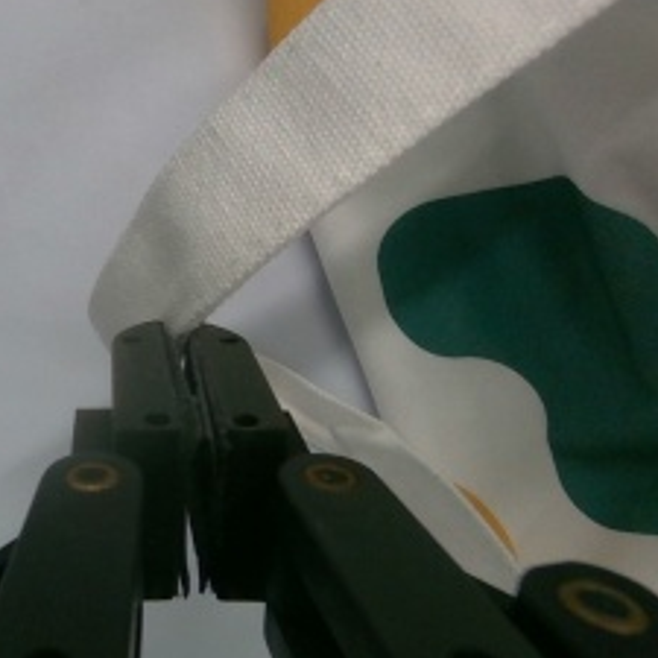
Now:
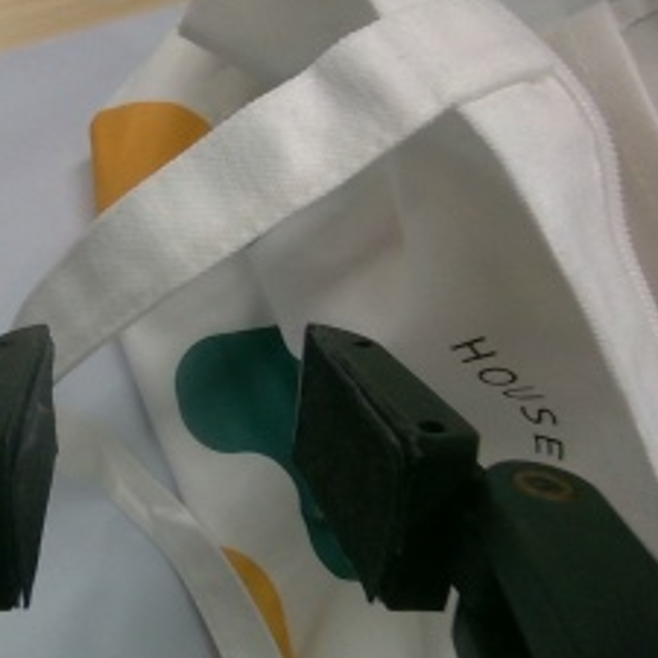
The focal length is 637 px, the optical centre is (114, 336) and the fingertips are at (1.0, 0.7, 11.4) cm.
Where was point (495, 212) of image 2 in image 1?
out of view
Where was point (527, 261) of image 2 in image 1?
out of view
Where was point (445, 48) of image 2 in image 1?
out of view
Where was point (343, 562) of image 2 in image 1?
[610, 510]
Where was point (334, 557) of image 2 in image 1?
[597, 501]
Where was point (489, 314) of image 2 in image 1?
out of view
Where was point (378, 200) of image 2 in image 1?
out of view
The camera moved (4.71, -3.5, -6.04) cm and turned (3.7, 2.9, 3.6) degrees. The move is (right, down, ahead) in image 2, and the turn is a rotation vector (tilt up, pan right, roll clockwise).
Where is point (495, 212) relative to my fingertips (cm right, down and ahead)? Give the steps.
Match in image 1: out of view, so can't triangulate
Estimated depth ≈ 11.6 cm
Right of the camera = (x − centre x) × depth / focal length = (495 − 114) × 11.6 / 637 = 6.9 cm
Down from the camera = (y − centre y) × depth / focal length = (212 − 336) × 11.6 / 637 = -2.3 cm
Offset = (right, down, depth) − fingertips = (6.9, -2.3, 11.6) − (1.0, 0.7, 11.4) = (5.9, -3.0, 0.2) cm
Is that point where the fingertips would close? no
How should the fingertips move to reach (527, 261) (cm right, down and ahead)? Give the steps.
Match in image 1: out of view, so can't triangulate
Estimated depth ≈ 11.9 cm
Right of the camera = (x − centre x) × depth / focal length = (527 − 114) × 11.9 / 637 = 7.7 cm
Down from the camera = (y − centre y) × depth / focal length = (261 − 336) × 11.9 / 637 = -1.4 cm
Offset = (right, down, depth) − fingertips = (7.7, -1.4, 11.9) − (1.0, 0.7, 11.4) = (6.7, -2.1, 0.5) cm
Is that point where the fingertips would close? no
